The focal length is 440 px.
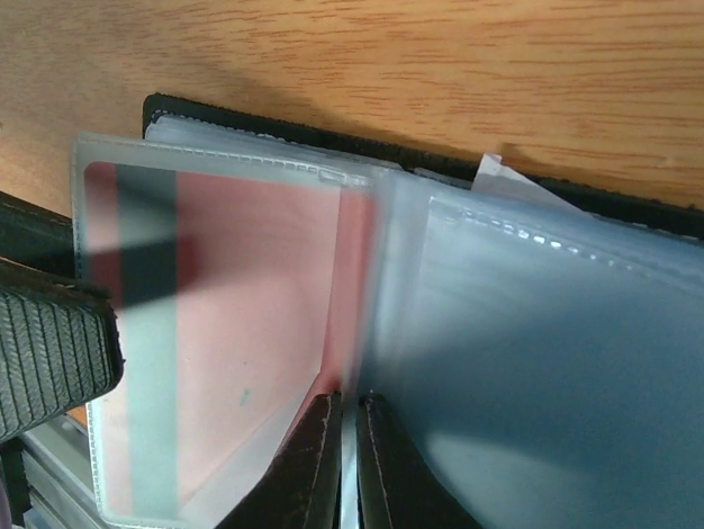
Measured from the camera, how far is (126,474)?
0.111m

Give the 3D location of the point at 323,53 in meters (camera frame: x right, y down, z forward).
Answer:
(-0.006, -0.041, 0.085)

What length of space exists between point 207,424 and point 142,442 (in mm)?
18

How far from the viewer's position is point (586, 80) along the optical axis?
0.063 metres

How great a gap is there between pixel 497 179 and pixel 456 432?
45mm

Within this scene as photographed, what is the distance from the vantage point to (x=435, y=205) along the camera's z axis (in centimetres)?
7.2

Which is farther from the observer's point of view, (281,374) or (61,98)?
(61,98)

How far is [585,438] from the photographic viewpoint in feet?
0.222

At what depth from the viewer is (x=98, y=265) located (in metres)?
0.089

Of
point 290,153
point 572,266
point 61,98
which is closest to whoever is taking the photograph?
point 572,266

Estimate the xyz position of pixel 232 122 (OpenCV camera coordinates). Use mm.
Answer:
(-28, -33, 101)

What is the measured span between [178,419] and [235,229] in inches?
2.06

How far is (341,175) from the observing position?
82mm

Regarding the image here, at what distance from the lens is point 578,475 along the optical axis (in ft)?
0.228

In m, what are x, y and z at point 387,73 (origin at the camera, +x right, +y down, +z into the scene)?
(0.006, -0.034, 0.079)

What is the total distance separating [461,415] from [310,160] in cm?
5.4

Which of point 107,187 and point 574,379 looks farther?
point 107,187

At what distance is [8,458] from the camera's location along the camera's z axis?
0.806ft

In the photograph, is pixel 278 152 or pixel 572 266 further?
pixel 278 152

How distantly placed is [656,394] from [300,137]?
75 millimetres

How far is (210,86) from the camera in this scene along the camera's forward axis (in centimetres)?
10.4

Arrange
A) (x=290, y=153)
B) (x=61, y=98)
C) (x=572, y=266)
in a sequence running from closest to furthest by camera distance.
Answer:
(x=572, y=266), (x=290, y=153), (x=61, y=98)
